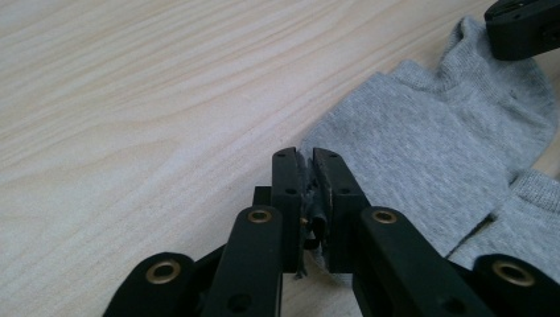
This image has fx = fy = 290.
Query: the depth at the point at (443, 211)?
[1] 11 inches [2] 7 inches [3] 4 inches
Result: 3
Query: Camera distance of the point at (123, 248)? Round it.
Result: 4 inches
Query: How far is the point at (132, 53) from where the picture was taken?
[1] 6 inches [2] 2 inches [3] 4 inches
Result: 1
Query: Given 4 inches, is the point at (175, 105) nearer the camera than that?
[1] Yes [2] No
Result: 2
